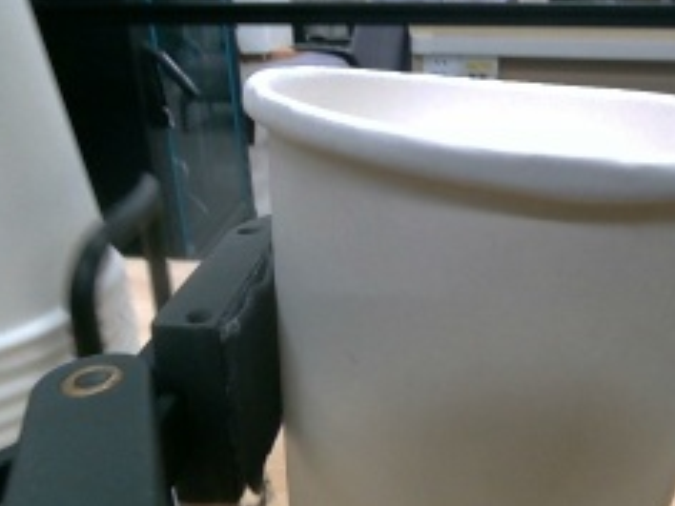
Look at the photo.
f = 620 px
what is distance of the surface at column 650, row 350 to the camera
Report lengths in cm. Answer in a sentence.
=> The scene depth at the surface at column 650, row 350 is 6 cm.
Tell me if the surface at column 570, row 44 is nearer to the camera than 70 cm.
=> no
Is the surface at column 190, row 7 more remote from the camera than the cup located at column 516, row 324?
=> yes
